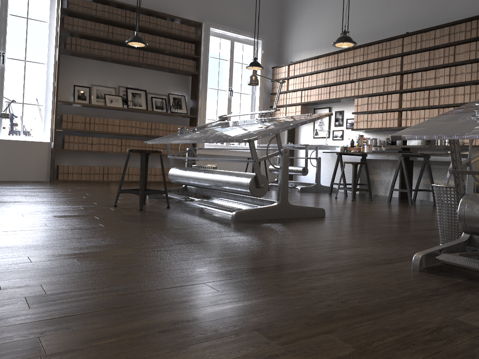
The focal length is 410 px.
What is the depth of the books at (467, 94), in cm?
535.0
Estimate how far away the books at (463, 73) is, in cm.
540.6
